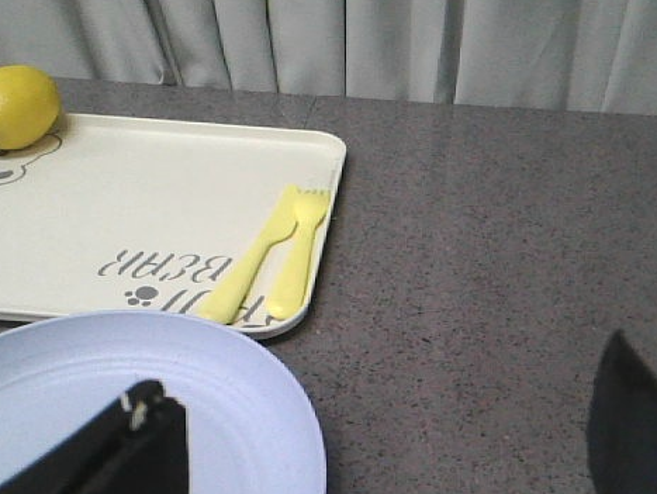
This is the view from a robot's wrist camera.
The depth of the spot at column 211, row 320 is 42.0 centimetres.
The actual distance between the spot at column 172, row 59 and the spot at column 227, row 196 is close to 24.6 centimetres.
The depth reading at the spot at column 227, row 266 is 47.0 centimetres.
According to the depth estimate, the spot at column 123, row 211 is 52.5 centimetres from the camera.
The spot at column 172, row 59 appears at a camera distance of 71.9 centimetres.
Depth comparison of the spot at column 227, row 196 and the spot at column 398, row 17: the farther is the spot at column 398, row 17.
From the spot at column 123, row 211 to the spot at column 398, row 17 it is 32.6 centimetres.
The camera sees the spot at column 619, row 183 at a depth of 56.6 centimetres.
